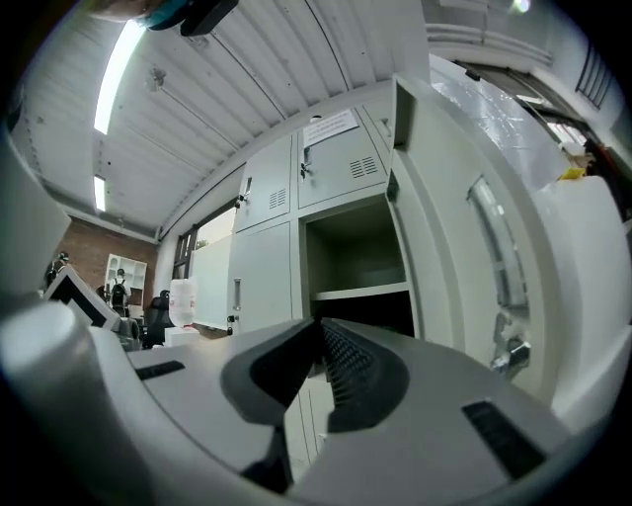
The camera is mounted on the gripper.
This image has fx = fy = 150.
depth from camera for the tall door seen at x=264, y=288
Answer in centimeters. Roughly 41.3 centimeters
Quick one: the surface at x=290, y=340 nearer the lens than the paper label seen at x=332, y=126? Yes
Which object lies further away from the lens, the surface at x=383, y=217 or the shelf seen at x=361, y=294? The surface at x=383, y=217
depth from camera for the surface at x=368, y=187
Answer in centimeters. Roughly 35.2 centimeters
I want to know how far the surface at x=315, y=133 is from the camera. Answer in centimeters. Roughly 50.2 centimeters
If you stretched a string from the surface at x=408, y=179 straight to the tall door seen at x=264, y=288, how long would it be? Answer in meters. Roughly 0.424 meters
